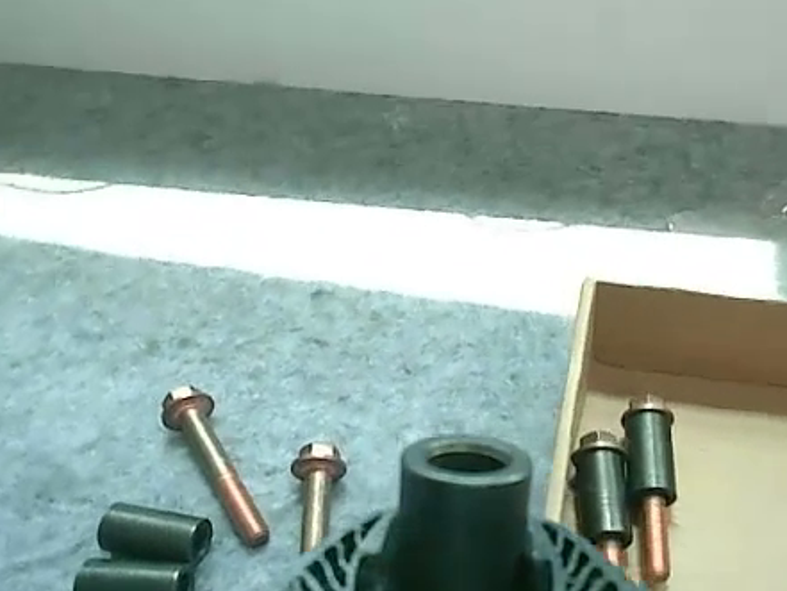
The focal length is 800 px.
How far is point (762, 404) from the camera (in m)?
0.34
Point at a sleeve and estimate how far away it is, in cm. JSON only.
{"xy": [459, 570], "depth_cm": 11.4}
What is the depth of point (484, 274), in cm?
39.1
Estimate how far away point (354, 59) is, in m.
0.48
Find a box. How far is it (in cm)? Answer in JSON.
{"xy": [750, 341], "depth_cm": 32.7}
